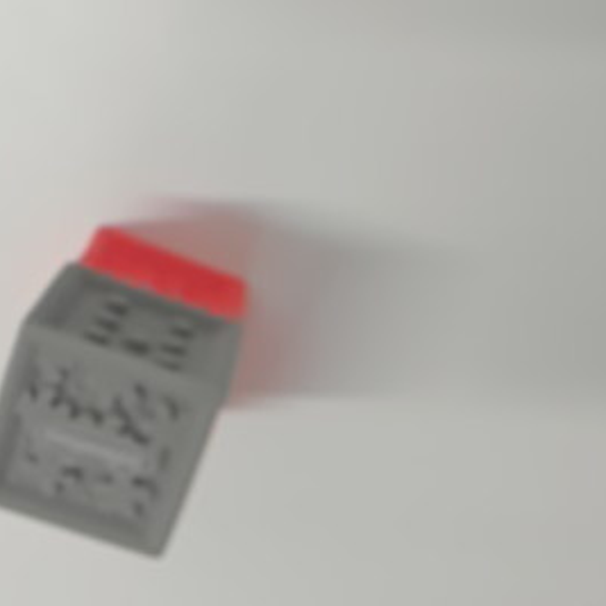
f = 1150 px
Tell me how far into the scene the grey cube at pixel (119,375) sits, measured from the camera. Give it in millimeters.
301 mm
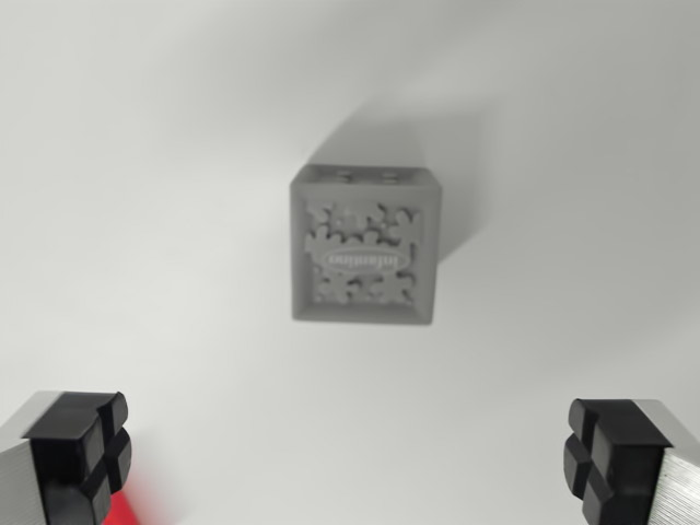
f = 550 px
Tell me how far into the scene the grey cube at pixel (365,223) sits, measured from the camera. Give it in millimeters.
204 mm
